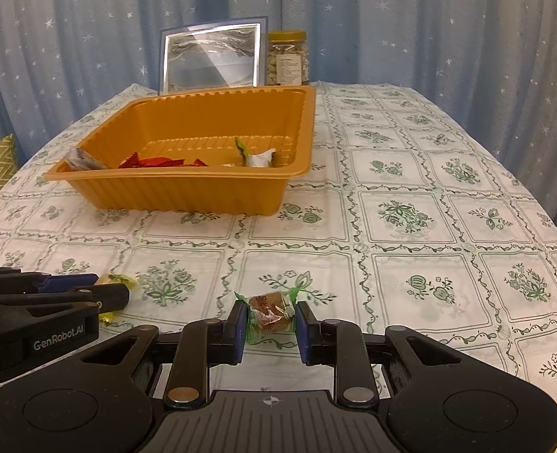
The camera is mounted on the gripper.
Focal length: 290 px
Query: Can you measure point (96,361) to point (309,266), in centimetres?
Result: approximately 17.1 cm
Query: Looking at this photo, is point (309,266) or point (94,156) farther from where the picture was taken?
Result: point (94,156)
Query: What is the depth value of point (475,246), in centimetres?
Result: approximately 22.3 cm
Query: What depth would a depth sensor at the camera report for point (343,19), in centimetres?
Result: approximately 62.2 cm
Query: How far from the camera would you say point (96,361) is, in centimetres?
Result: approximately 6.4 cm
